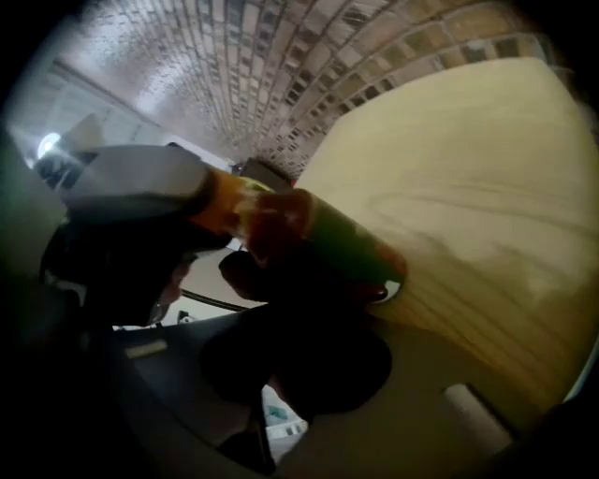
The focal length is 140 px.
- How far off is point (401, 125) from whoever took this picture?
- 17.0 cm
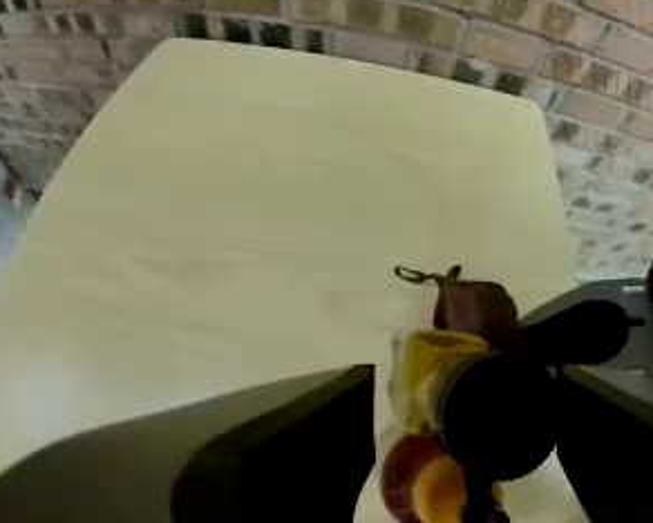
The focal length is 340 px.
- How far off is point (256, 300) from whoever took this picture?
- 31.5 cm
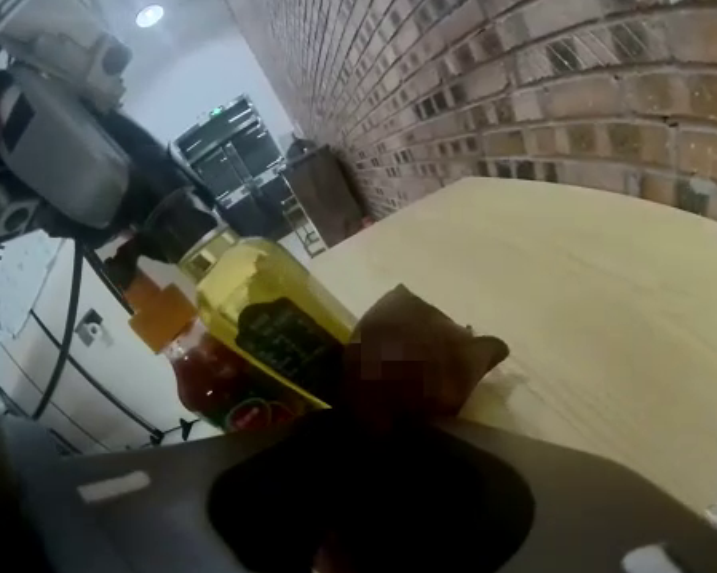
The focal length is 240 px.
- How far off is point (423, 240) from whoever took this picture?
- 37.4 cm
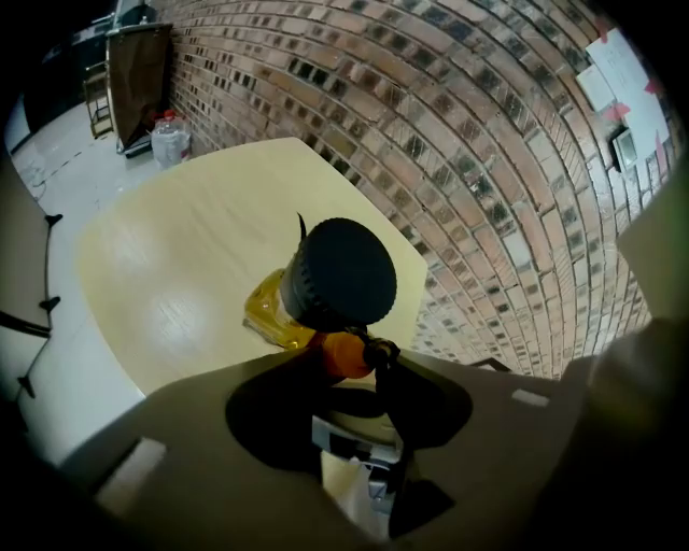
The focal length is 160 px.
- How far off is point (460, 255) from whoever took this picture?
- 43.7 cm
